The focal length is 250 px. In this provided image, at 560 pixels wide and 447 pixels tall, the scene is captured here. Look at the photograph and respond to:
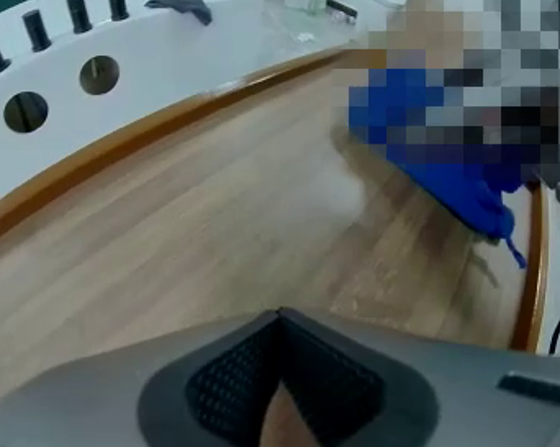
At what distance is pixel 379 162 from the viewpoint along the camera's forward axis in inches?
7.16

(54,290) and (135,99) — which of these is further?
(135,99)

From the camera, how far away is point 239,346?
85 millimetres

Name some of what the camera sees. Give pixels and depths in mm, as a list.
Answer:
- cloth (426, 153): 154 mm

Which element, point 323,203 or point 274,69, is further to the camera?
point 274,69

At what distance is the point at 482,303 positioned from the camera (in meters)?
0.145

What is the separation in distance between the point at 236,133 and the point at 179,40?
63.2cm

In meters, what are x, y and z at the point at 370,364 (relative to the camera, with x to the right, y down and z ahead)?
(0.027, 0.042, 0.068)

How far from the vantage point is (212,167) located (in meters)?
0.151

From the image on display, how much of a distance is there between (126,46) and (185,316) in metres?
0.668

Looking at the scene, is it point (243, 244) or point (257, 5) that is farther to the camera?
point (257, 5)

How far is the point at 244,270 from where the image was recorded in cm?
12.9

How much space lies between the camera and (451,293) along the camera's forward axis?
14.4cm

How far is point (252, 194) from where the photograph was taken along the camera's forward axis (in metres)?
0.150

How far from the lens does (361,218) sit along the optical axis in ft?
0.513

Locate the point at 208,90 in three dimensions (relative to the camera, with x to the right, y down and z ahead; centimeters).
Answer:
(-5.3, -9.6, 16.2)

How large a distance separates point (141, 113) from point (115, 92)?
4.65 inches
